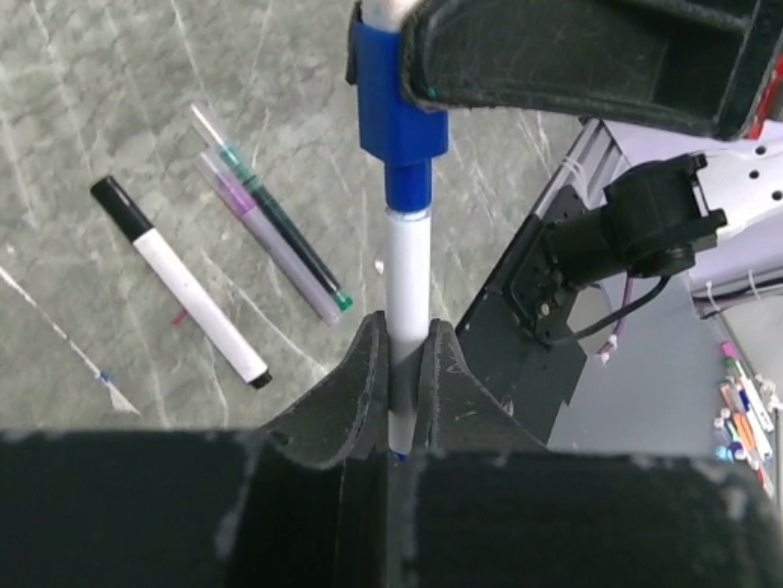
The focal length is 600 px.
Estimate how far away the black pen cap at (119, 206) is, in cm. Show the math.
Real size ≈ 3.1 cm
Edges: (98, 180), (142, 234)
Size in pixels = √((142 − 98)² + (234 − 180)²) = 70 px
Distance from the camera = focal length × real size / size in pixels = 600 × 3.1 / 70 = 26.6 cm
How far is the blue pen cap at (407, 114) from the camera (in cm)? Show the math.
Real size ≈ 1.5 cm
Edges: (359, 117), (444, 112)
Size in pixels = √((444 − 359)² + (117 − 112)²) = 85 px
Distance from the camera = focal length × real size / size in pixels = 600 × 1.5 / 85 = 10.6 cm
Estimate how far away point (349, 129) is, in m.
0.413
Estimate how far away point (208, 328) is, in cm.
28.6
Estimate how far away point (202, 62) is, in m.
0.339
